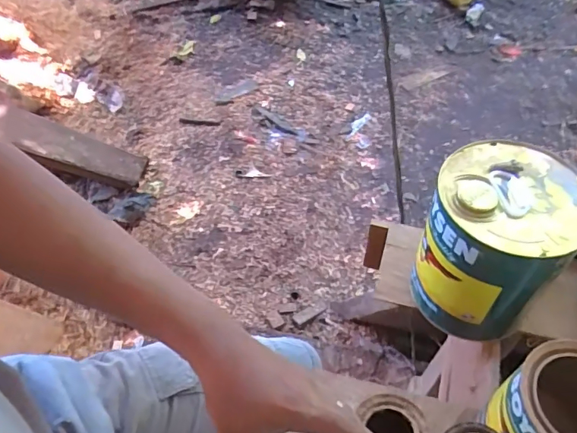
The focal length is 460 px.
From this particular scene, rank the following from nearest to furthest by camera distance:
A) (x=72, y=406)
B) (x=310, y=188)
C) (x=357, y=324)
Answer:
(x=72, y=406), (x=357, y=324), (x=310, y=188)

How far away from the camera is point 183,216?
5.697 ft

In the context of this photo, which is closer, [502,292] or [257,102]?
[502,292]

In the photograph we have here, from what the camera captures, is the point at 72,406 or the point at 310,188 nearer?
the point at 72,406

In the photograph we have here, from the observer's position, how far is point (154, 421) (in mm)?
492

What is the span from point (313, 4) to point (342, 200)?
1203mm

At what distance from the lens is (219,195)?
179.6 cm

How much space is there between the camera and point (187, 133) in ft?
6.406

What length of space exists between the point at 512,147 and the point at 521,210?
9.3 centimetres

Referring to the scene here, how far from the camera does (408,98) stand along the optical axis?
2.033m

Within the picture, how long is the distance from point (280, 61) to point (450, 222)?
1.843 metres

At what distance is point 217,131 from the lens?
1974mm

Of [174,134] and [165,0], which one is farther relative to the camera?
[165,0]

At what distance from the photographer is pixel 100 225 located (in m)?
0.367

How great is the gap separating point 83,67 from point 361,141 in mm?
1278

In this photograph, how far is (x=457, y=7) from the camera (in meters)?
2.253

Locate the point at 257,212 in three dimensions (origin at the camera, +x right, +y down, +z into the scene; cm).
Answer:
(-11.4, -1.6, 174.3)

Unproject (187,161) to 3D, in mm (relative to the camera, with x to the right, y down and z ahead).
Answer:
(-405, -223, 1896)

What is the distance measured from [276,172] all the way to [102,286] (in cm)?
150.6

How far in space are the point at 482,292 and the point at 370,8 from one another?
210.6 centimetres

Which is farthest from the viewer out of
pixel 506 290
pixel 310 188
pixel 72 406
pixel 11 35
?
pixel 11 35

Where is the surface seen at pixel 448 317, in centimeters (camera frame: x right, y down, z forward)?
(20.4, 12.9, 58.4)

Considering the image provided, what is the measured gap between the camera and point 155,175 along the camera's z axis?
6.084 feet
